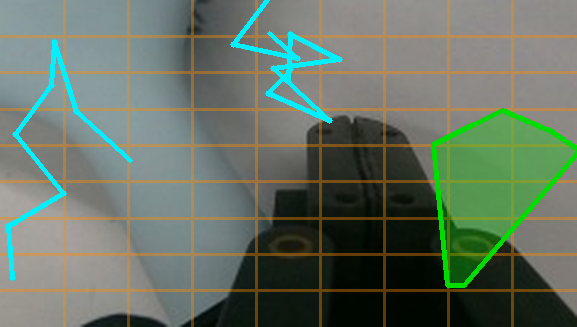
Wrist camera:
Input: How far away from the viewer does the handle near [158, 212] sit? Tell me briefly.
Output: The distance from the camera to the handle near [158, 212] is 9.1 cm.
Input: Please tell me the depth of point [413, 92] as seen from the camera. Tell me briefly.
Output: From the lens, point [413, 92] is about 11.7 cm away.
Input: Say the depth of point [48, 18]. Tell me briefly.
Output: The estimated depth of point [48, 18] from the camera is 8.7 cm.
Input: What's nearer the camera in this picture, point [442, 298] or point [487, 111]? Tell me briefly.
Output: Of point [442, 298] and point [487, 111], nearest the camera position is point [442, 298].
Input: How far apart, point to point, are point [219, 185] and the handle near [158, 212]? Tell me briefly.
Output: The estimated distance from the handle near [158, 212] to point [219, 185] is 1.1 cm.
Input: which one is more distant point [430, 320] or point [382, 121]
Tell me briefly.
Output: Out of point [430, 320] and point [382, 121], the one further from the camera is point [382, 121].
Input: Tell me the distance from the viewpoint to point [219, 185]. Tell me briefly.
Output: Point [219, 185] lies at roughly 9.2 cm from the camera.
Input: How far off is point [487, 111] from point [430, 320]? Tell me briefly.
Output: A string stretched from point [430, 320] to point [487, 111] would measure 5.9 cm.
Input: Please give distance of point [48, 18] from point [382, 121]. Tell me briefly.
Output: Point [48, 18] and point [382, 121] sit about 6.8 cm from each other.
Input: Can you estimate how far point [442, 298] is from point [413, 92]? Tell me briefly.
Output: The straight-line distance between point [413, 92] and point [442, 298] is 6.0 cm.
